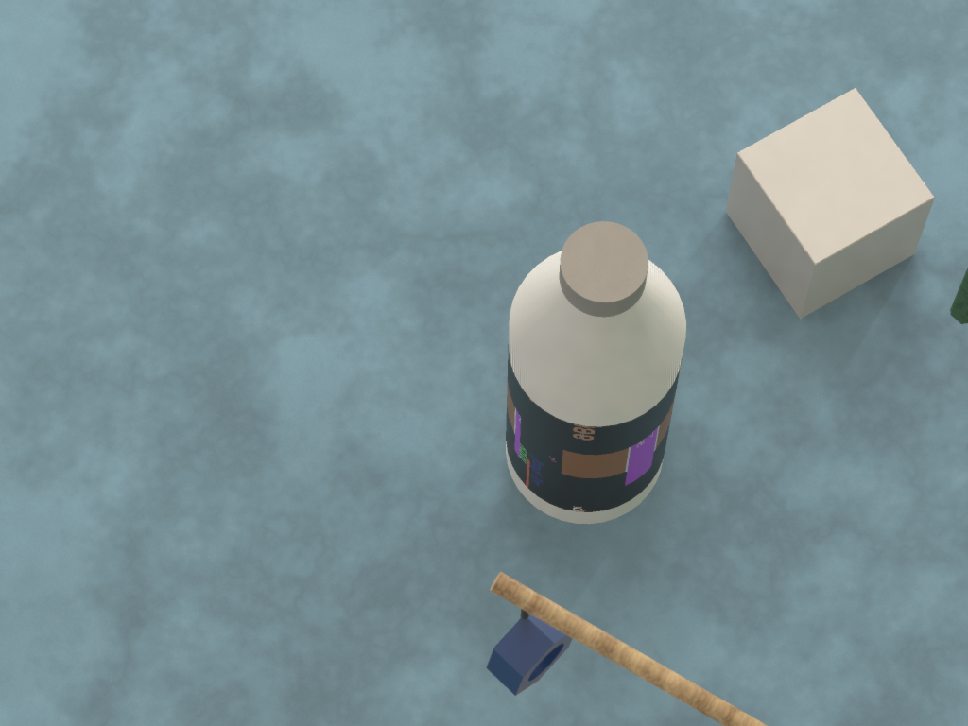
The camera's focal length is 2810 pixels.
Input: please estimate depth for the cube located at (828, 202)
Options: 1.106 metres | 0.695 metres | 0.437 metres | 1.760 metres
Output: 1.106 metres
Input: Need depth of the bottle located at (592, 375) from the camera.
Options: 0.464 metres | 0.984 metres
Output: 0.984 metres
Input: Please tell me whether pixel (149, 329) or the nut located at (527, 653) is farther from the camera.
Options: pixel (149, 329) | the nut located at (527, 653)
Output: pixel (149, 329)
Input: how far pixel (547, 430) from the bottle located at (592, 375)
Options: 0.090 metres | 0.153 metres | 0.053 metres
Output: 0.053 metres
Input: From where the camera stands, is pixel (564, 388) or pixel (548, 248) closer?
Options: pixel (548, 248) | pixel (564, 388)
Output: pixel (564, 388)
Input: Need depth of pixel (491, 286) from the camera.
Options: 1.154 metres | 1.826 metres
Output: 1.154 metres
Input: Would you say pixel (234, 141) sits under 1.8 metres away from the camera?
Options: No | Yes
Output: Yes
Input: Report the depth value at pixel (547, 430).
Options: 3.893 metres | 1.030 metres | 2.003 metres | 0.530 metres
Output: 1.030 metres
